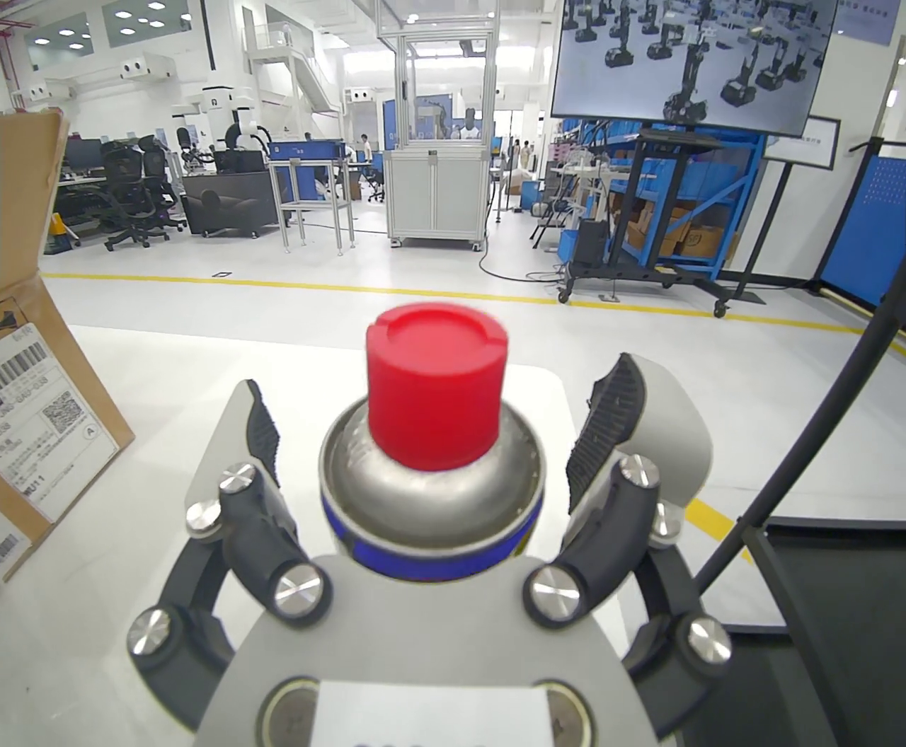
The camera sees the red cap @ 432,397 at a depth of 3 in.
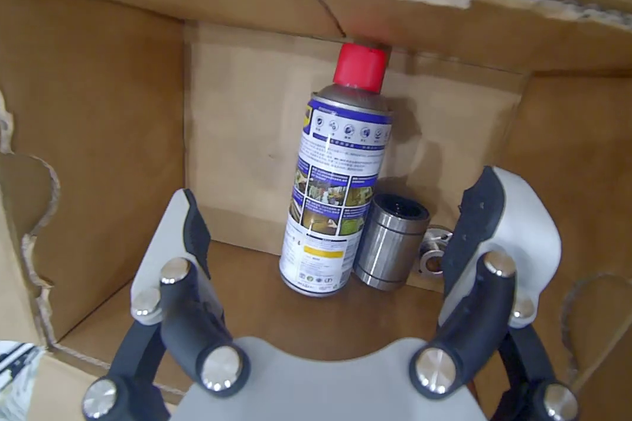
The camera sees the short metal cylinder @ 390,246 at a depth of 9 in.
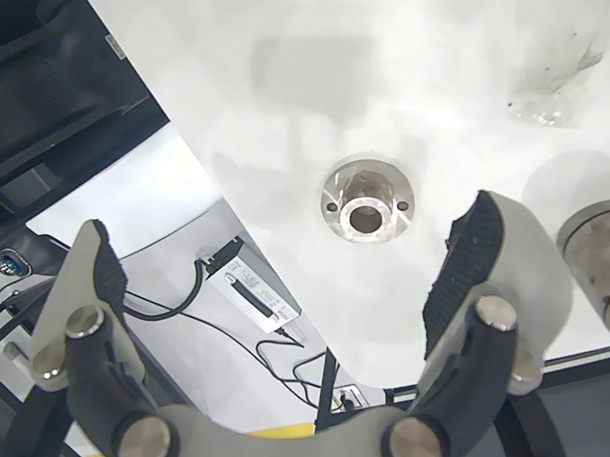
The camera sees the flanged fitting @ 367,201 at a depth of 8 in.
